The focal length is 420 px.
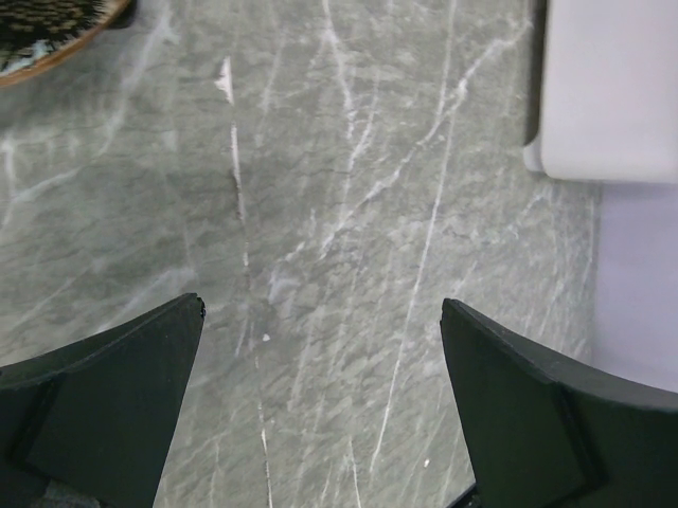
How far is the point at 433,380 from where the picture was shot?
40.4cm

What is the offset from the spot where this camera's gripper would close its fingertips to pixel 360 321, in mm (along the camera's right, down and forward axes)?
(24, 34, 182)

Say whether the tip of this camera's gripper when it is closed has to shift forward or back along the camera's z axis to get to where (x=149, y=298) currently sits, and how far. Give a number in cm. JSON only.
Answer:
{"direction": "forward", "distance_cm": 7.8}

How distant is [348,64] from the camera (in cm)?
29.3

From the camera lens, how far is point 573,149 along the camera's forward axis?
414 millimetres

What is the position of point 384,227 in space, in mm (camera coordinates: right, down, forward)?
(37, -24, 335)

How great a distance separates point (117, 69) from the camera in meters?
0.204

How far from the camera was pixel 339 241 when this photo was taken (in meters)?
0.308

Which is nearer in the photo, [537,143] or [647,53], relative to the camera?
[647,53]

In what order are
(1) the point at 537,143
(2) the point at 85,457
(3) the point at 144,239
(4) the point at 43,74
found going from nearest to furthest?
1. (2) the point at 85,457
2. (4) the point at 43,74
3. (3) the point at 144,239
4. (1) the point at 537,143

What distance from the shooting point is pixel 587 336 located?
0.660 m

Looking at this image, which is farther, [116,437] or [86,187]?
[86,187]

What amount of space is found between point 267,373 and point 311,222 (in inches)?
4.22

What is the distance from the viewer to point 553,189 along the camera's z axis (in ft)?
1.702

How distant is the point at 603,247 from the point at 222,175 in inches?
24.74

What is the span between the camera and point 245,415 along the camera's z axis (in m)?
0.274

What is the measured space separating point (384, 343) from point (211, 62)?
245 mm

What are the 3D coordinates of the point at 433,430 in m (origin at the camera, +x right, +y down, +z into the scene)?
(0.097, 0.174, 0.414)

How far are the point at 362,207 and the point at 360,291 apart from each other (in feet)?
0.215

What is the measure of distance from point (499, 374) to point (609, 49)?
1.367 ft

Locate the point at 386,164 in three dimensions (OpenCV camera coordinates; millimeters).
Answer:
(38, -73, 329)

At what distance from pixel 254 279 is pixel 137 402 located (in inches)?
6.55

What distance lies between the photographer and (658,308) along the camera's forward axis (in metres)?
0.633

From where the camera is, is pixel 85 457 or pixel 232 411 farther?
pixel 232 411

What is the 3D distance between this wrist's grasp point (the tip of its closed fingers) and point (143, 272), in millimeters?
124

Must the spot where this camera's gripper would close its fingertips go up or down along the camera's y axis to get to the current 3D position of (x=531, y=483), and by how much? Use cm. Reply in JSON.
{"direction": "down", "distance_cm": 2.6}

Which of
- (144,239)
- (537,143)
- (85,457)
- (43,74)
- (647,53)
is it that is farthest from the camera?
(537,143)
